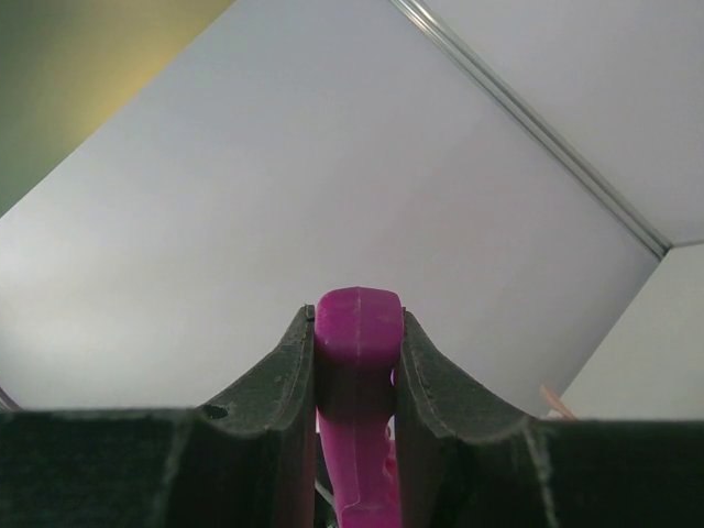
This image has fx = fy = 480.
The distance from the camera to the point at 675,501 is 3.0 cm.
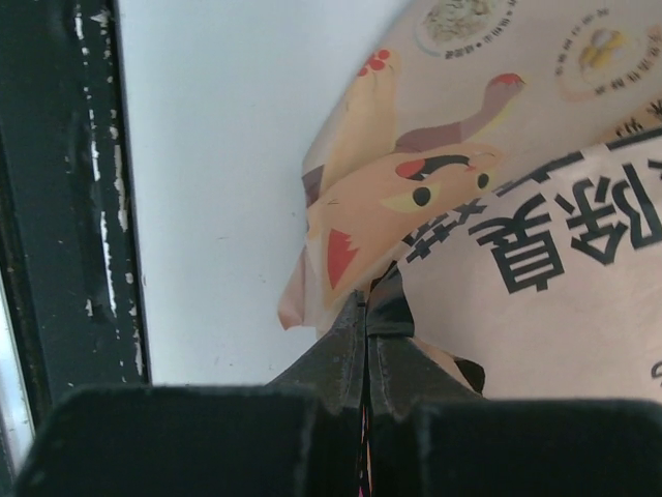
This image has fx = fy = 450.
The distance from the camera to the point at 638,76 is 14.9 cm.
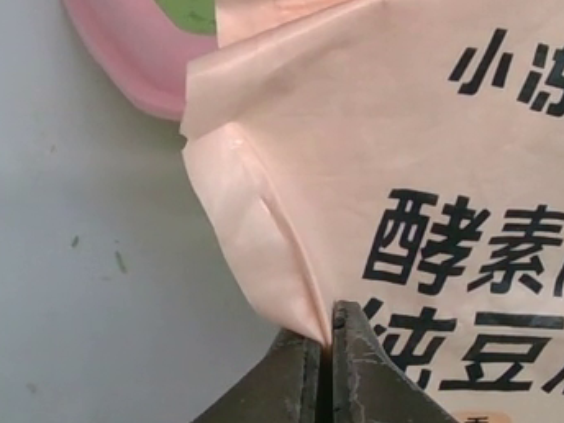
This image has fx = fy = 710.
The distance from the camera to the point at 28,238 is 39.0 cm.
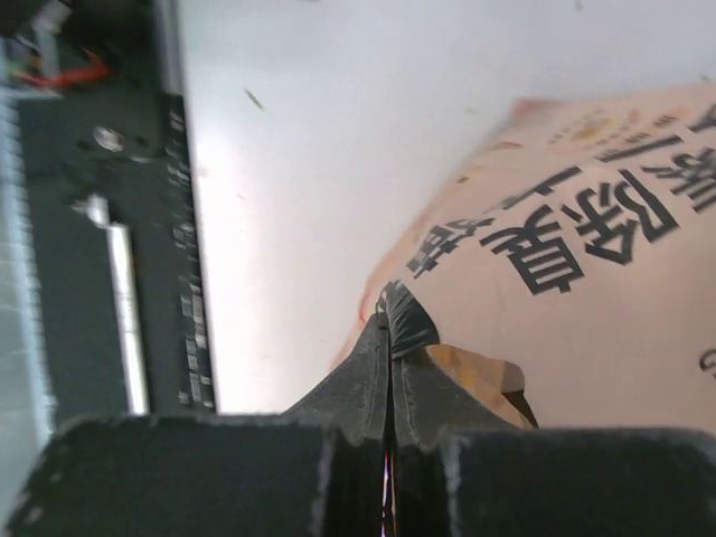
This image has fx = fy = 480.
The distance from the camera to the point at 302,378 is 36.6 cm.
